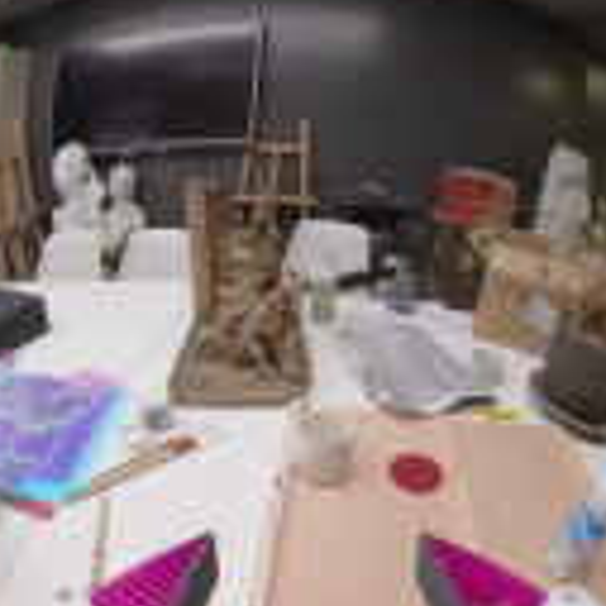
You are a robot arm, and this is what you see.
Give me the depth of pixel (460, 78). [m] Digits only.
2.313
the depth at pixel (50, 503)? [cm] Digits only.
47.6
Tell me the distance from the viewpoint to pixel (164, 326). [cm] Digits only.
106.0
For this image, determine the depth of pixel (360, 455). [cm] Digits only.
63.9
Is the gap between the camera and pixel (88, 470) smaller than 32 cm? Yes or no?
No.
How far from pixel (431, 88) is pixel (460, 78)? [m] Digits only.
0.222
